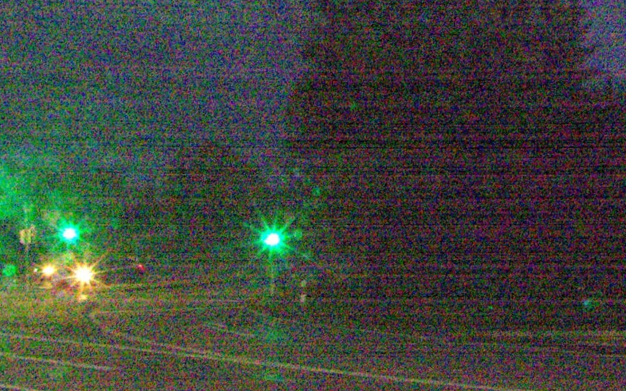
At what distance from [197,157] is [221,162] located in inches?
107

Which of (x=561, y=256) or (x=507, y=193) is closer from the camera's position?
(x=561, y=256)

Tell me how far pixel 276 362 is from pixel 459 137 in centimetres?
1323

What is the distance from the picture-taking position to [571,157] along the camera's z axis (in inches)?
739

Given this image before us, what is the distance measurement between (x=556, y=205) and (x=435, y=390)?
1164 cm

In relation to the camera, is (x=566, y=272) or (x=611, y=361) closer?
(x=611, y=361)

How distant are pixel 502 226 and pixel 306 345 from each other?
7876mm

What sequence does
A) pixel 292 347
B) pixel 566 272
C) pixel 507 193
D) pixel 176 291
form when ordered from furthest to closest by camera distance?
pixel 176 291
pixel 507 193
pixel 566 272
pixel 292 347

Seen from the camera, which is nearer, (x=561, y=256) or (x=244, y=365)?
(x=244, y=365)

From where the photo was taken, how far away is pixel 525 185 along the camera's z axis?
753 inches

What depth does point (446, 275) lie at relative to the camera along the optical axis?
22.0 meters

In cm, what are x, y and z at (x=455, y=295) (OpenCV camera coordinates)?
(439, 295, 2135)

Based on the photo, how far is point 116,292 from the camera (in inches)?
1378

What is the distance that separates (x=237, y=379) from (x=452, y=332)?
7.62 metres

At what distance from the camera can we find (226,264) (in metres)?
59.6

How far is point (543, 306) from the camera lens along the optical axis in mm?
18114

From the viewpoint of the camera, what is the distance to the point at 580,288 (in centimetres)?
1809

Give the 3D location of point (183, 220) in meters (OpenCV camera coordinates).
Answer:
(-11.37, 2.22, 65.89)

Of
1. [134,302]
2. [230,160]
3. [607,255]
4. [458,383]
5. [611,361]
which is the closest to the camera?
[458,383]

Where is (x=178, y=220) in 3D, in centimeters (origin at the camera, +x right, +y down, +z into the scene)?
(-1164, 218, 6504)

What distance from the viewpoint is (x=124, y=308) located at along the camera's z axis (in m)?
24.7

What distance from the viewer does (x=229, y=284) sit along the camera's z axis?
4090cm

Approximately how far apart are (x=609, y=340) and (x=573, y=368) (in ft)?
10.5
